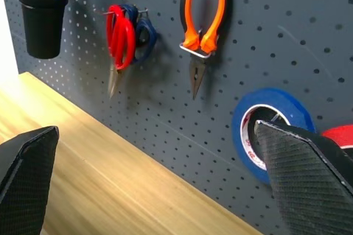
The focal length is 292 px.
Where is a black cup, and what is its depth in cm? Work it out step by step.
Pixel: (41, 19)
Opposite edges: (24, 21), (62, 17)
Size in pixels = sqrt((62 - 24)**2 + (21 - 17)**2) = 38 px
Physical size ~ 6.6 cm
Depth = focal length * physical size / size in pixels = 292 * 6.6 / 38 = 50.7 cm
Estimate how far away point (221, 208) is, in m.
0.503
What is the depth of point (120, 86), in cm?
55.9
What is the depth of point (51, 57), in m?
0.538
